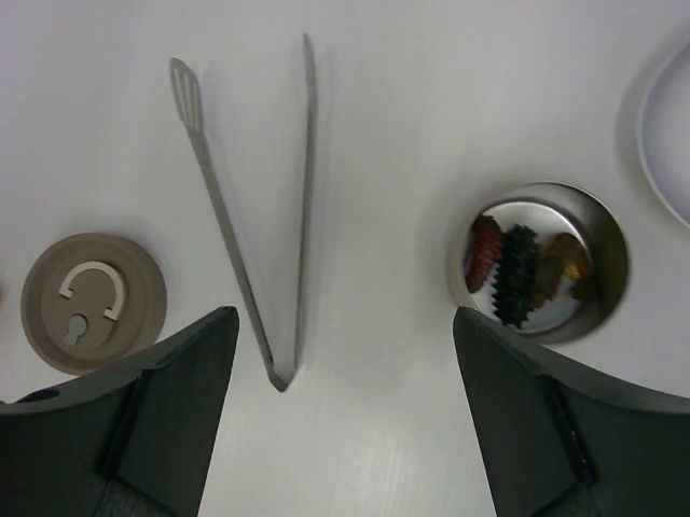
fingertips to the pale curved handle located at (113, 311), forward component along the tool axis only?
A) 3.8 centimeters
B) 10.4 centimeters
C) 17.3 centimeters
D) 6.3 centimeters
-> B) 10.4 centimeters
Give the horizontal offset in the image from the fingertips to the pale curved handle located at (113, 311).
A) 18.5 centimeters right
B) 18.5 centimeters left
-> B) 18.5 centimeters left
